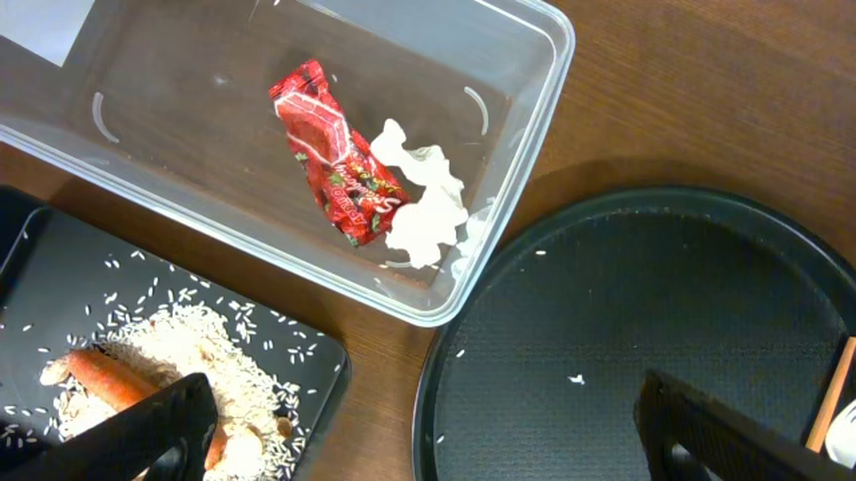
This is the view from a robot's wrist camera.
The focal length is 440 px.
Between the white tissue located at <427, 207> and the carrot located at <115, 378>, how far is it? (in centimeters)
The direct distance between the carrot located at <115, 378> and the white tissue located at <427, 207> works out to 24.0 cm.

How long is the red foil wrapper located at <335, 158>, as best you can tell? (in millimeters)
The actual length of the red foil wrapper located at <335, 158> is close to 131 mm.

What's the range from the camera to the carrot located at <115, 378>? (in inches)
Relative to the camera, the carrot located at <115, 378> sits at a depth of 11.4 in.

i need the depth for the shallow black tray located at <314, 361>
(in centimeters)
The shallow black tray located at <314, 361> appears at a camera distance of 31.3 cm.

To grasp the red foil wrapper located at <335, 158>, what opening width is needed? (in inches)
Measured across, the red foil wrapper located at <335, 158> comes to 1.8 in.

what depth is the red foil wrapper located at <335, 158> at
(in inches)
The estimated depth of the red foil wrapper located at <335, 158> from the camera is 12.3 in.

